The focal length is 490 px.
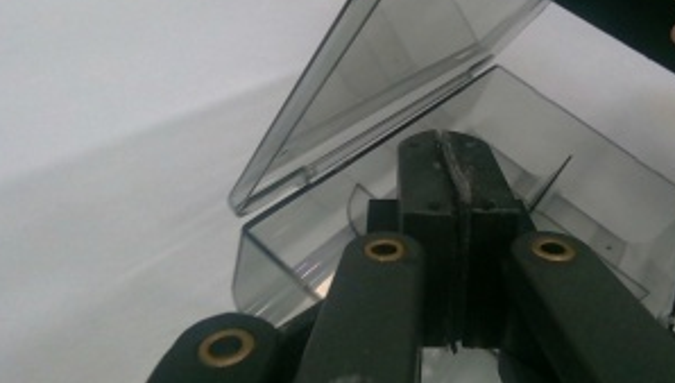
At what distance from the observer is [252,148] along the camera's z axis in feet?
0.759

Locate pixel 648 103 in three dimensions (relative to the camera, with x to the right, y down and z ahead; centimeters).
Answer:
(26.9, -7.6, 39.5)

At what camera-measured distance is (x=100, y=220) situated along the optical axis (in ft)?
0.611

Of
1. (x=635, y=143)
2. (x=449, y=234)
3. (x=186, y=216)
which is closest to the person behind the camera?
(x=449, y=234)

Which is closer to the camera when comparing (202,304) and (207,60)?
(202,304)

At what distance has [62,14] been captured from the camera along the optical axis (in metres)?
0.260

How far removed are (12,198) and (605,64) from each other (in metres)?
0.451

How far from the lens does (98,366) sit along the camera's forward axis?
15.4 cm

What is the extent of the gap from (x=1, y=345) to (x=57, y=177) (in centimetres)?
6.5

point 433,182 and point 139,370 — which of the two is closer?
point 433,182

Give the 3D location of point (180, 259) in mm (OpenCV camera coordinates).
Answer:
(-56, 24, 184)

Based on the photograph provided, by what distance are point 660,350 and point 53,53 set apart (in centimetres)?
26.6

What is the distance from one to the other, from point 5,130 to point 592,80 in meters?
0.400

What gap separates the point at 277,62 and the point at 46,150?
0.420 ft

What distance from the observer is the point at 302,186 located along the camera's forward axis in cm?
16.3

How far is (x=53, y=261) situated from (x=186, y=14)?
0.174 m

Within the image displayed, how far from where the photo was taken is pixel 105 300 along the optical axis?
0.168 meters

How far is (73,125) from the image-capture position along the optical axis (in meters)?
0.213

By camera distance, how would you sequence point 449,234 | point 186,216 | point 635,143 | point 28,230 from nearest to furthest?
point 449,234 → point 28,230 → point 186,216 → point 635,143

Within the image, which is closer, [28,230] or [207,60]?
[28,230]

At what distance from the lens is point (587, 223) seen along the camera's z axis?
0.843 feet

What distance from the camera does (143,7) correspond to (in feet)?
0.930

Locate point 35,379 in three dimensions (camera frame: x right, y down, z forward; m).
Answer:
(-0.083, 0.052, 0.148)
